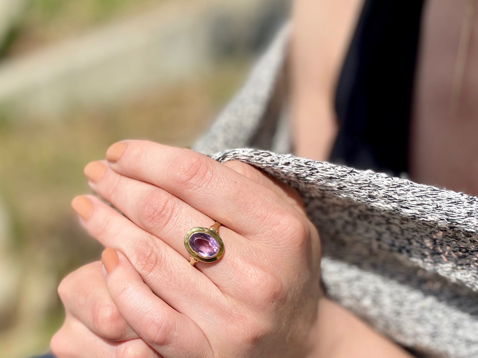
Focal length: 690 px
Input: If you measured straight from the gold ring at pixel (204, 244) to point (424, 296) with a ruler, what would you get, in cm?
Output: Close to 13.1 cm.
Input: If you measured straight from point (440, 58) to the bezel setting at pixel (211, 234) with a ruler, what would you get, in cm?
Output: Close to 17.8 cm.
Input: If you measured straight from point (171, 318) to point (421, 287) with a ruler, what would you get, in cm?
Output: Close to 13.9 cm.
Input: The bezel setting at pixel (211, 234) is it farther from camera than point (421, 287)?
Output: no
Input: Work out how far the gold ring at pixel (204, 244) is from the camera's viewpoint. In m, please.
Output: It's 0.281 m away.
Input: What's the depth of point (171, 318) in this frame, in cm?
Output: The camera is 27.8 cm from point (171, 318).
